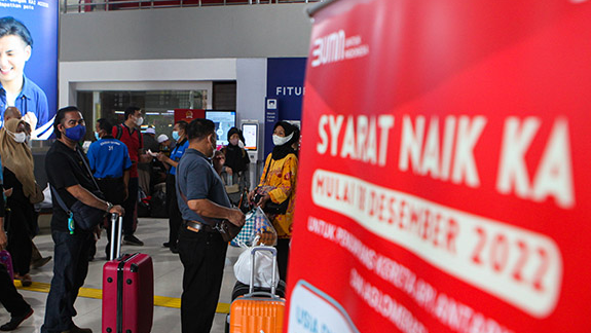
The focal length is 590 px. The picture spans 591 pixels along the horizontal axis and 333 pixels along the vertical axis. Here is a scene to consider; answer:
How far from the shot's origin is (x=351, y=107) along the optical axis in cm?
143

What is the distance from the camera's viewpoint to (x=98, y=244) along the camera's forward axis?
8022 millimetres

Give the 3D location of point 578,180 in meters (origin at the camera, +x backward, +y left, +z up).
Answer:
(-0.76, -0.36, -0.02)

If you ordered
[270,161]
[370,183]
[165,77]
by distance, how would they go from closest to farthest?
[370,183], [270,161], [165,77]

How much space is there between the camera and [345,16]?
4.90ft

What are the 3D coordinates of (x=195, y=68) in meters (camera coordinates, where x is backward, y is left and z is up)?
(-12.77, 2.21, 2.17)

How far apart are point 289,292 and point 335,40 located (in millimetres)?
727

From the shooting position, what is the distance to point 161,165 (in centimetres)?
1086

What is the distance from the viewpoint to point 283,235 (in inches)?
193

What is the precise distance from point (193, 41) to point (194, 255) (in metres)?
9.61

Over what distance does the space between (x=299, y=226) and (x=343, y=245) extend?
0.83ft

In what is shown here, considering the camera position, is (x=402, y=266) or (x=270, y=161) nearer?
(x=402, y=266)

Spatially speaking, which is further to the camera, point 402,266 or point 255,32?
point 255,32

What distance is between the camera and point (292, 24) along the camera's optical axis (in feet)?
39.8

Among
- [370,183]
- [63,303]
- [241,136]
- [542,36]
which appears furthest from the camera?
[241,136]

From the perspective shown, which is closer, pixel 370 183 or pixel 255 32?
pixel 370 183

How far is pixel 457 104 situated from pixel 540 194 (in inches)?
9.4

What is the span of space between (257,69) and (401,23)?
37.2 ft

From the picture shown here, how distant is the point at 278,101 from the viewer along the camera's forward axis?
12.4 metres

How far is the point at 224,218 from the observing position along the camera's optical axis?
380 centimetres

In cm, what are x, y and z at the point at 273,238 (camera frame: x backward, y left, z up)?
(-430, 16, -53)

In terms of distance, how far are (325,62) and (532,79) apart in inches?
32.0

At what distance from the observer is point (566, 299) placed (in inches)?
30.4
